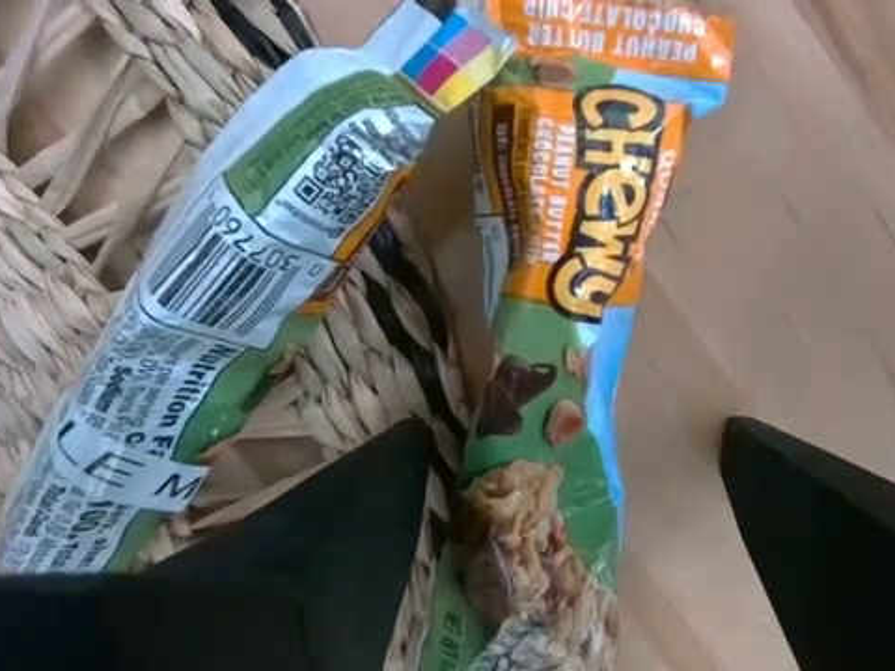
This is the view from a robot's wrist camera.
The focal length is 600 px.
To get the green-white bar at (224, 317) sliding toward the orange-and-blue Chewy bar at (569, 280), which side of it do I hit, left or right, camera view? Answer in JSON. Answer: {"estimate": "left"}
If every pixel's x were replaced by width minus x, which side would the green-white bar at (224, 317) land on, right or left? Answer in JSON. Answer: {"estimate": "right"}
